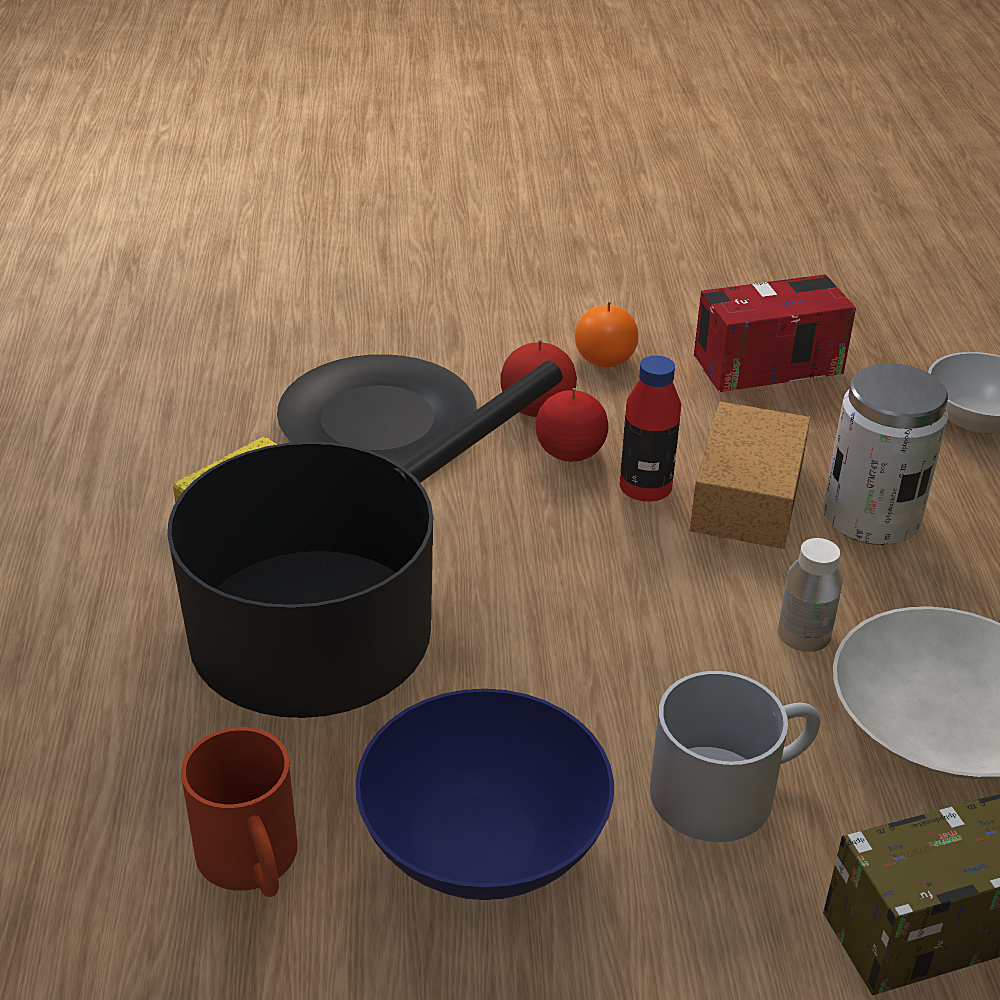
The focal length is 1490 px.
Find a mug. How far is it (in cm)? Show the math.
Position in the image: (242, 828)
Opposite edges: (231, 728), (247, 889)
Size in the image = √((247 - 231)² + (889 - 728)²) = 162 px
Physical size ≈ 10.8 cm
Depth = focal length × physical size / size in the image = 1490 × 10.8 / 162 = 99.3 cm
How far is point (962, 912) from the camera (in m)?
0.915
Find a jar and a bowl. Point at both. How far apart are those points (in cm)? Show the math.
Jar: pixel (885, 453), depth ≈ 123.1 cm
Bowl: pixel (484, 792), depth ≈ 106.3 cm
Offset across the image ≈ 41.2 cm
Depth offset = 123.1 - 106.3 = 16.8 cm
Straight-line distance = √(offset across the image² + depth offset²) = √(41.2² + 16.8²) = 44.5 cm
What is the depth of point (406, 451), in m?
1.375
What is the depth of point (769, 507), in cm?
126.7
